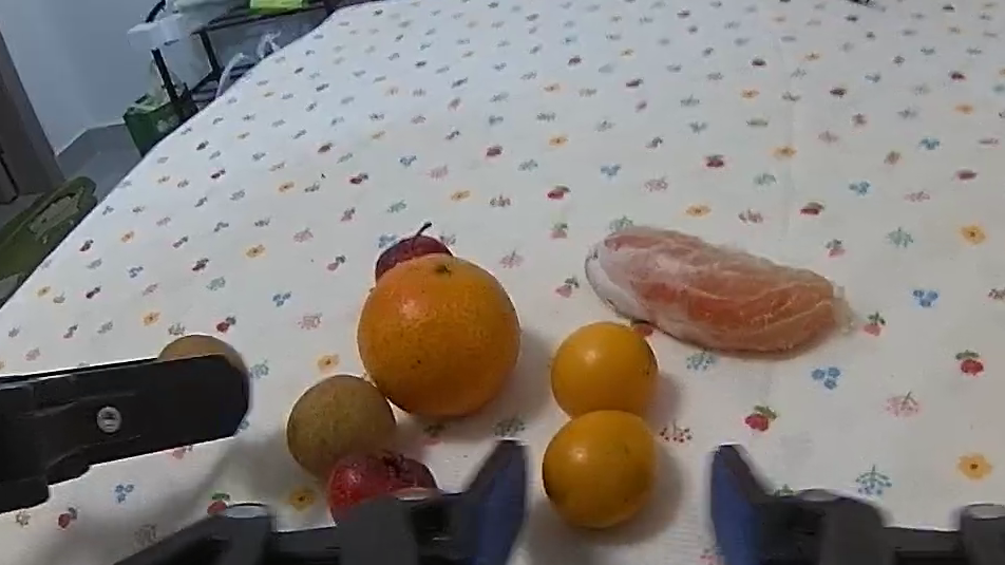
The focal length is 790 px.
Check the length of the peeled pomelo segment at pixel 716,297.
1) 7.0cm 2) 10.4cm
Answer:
1) 7.0cm
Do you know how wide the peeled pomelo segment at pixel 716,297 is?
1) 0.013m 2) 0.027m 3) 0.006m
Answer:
2) 0.027m
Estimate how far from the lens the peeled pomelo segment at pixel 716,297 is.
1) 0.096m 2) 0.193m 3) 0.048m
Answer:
2) 0.193m
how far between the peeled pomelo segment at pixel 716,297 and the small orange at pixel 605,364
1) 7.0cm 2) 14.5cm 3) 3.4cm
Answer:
3) 3.4cm
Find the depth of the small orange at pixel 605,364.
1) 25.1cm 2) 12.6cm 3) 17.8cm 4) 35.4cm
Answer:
3) 17.8cm
